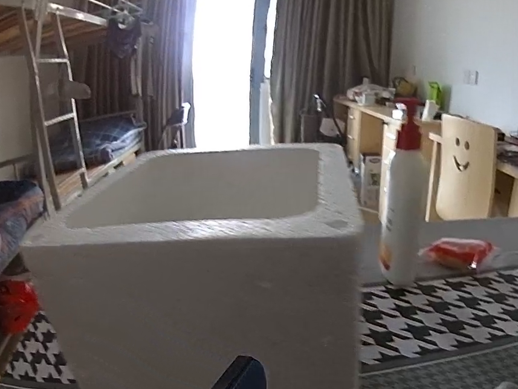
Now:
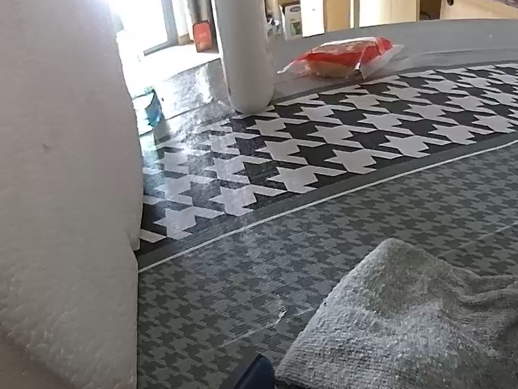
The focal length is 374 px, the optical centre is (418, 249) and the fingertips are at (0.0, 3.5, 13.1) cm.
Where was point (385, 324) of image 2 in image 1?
out of view
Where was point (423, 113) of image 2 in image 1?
[516, 304]
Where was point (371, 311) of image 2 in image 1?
out of view
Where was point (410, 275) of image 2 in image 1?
out of view
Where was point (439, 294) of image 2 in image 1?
out of view
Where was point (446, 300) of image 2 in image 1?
out of view
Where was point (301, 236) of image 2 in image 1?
[453, 375]
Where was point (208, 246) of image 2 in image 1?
[394, 372]
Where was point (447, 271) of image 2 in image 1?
out of view
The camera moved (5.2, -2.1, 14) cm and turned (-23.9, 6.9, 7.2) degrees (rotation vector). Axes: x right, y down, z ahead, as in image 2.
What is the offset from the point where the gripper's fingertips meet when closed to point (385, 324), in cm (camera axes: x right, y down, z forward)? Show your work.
In image 1: out of view, so can't triangulate
Depth: about 11.9 cm
Right of the camera = (x - centre x) * depth / focal length = (385 - 418) * 11.9 / 374 = -1.1 cm
Down from the camera = (y - centre y) * depth / focal length = (324 - 249) * 11.9 / 374 = 2.4 cm
From the fingertips = (right, down, depth) - fingertips = (-1.1, 2.4, 11.9) - (0.0, 3.5, 13.1) = (-1.1, -1.1, -1.2) cm
Between the fingers? maybe
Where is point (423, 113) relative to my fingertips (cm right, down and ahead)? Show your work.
In image 1: (516, 304)
Lens distortion: too large to triangulate
Depth: about 25.6 cm
Right of the camera: about 0.4 cm
Down from the camera: about -9.8 cm
From the fingertips = (right, down, depth) - fingertips = (0.4, -9.8, 25.6) - (0.0, 3.5, 13.1) = (0.4, -13.3, 12.5) cm
Between the fingers? no
